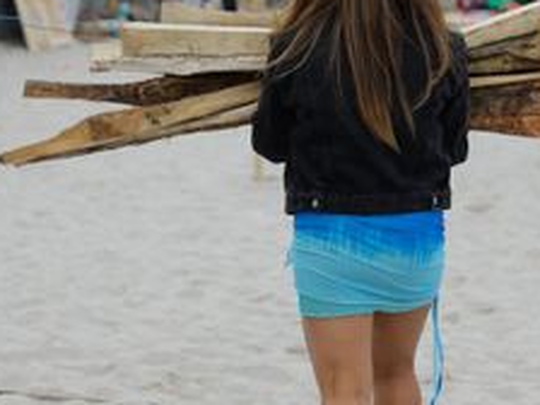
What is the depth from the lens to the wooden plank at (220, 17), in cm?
346.1
